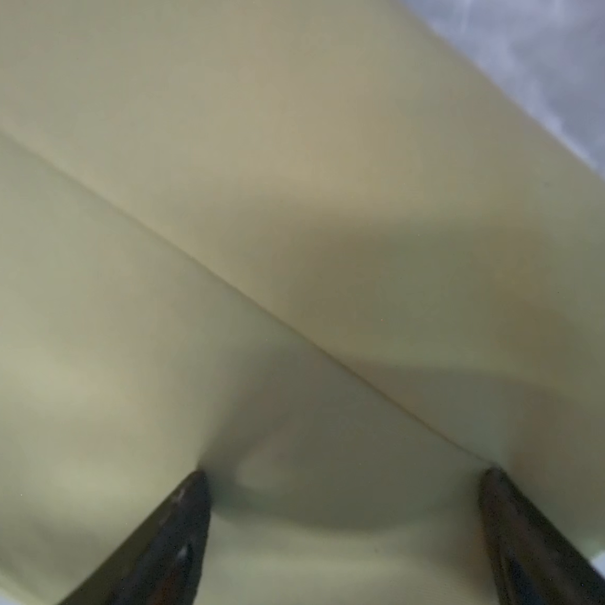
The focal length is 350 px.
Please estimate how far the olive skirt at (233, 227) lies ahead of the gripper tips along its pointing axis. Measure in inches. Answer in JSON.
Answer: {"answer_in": 1.0}
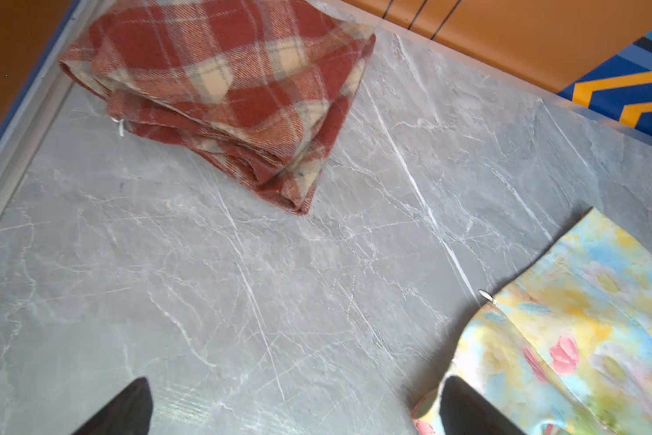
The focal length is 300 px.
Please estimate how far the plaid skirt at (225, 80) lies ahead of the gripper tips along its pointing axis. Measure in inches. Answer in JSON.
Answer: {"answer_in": 9.8}
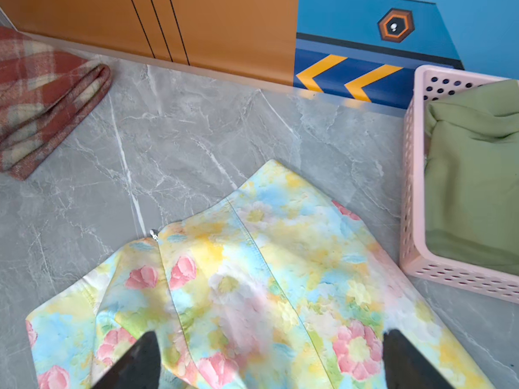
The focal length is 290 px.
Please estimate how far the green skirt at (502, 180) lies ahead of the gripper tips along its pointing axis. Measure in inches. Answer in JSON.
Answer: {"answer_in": 8.9}
